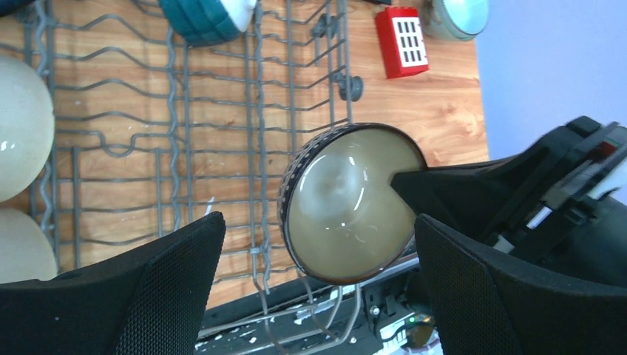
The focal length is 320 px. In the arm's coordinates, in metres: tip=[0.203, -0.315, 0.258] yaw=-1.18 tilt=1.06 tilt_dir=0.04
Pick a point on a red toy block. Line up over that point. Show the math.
Red toy block: at (397, 21)
Going straight down, the gripper lands at: (281, 217)
Gap right in the picture ≈ 0.250 m
Gap up in the picture ≈ 0.283 m
Picture right, in the arm's axes = (cos(yaw), sin(yaw)) = (cos(-1.18), sin(-1.18)) = (0.381, -0.925)
Picture up, in the arm's axes = (-sin(yaw), cos(yaw)) = (0.925, 0.381)
Move = gap right × picture right + gap up × picture up = 0.250 × (0.381, -0.925) + 0.283 × (0.925, 0.381) = (0.357, -0.123) m
New position = tip + move = (0.203, -0.315) + (0.357, -0.123) = (0.560, -0.438) m
Distance to move = √(0.357² + (-0.123)²) = 0.378 m
Lined up already (within 0.02 m)? 0.378 ≥ 0.02, so no
